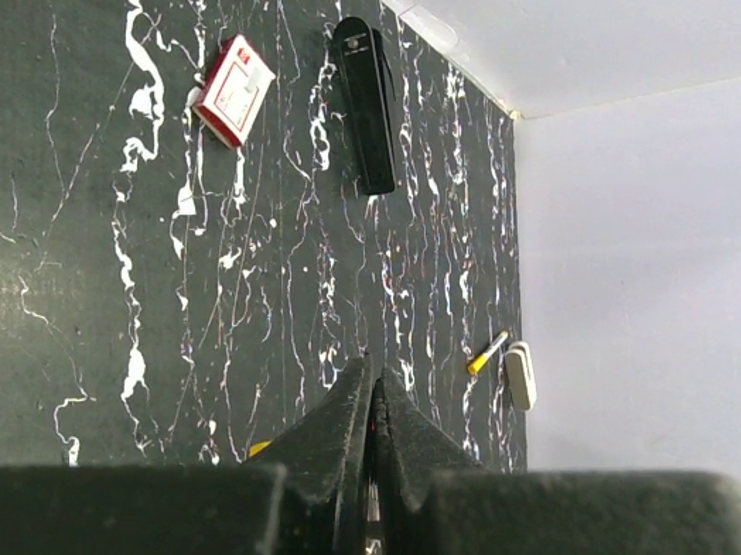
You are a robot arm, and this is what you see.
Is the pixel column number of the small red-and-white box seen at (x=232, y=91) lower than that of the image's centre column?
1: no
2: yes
2
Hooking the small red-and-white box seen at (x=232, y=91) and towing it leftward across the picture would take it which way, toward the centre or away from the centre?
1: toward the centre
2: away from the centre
2
